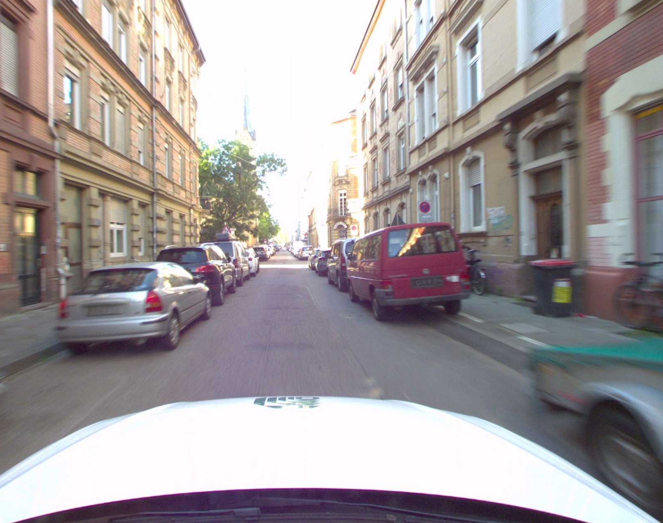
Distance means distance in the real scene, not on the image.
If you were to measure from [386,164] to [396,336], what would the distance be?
17.6 metres

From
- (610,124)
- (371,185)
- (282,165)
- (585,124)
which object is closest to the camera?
(610,124)

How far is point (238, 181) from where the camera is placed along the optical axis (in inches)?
1735

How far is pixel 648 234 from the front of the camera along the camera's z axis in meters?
7.72

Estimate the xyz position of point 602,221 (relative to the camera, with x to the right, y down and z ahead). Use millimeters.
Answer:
(4813, -738, 7933)

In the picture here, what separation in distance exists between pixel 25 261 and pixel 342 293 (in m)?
9.06

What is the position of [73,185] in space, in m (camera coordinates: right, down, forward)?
(-8.04, -2.31, 11.44)

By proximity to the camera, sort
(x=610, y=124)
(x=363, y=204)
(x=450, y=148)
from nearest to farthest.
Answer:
(x=610, y=124) < (x=450, y=148) < (x=363, y=204)

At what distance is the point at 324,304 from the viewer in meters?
10.7

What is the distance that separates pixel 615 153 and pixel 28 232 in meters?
12.5

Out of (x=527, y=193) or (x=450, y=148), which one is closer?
(x=527, y=193)

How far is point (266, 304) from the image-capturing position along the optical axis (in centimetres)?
1045

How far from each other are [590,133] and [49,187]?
1239 cm

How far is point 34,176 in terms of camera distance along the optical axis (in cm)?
969

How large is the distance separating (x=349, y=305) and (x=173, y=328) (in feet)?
18.2

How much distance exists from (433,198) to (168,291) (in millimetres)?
12195

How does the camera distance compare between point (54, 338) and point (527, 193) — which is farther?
point (527, 193)

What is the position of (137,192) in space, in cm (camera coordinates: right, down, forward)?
(-835, -290, 1605)

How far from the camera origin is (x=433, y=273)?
816 centimetres

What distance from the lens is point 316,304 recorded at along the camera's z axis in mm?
10672

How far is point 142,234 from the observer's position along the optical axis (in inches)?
688

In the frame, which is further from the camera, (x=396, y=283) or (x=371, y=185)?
(x=371, y=185)

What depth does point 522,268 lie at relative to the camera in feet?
33.9
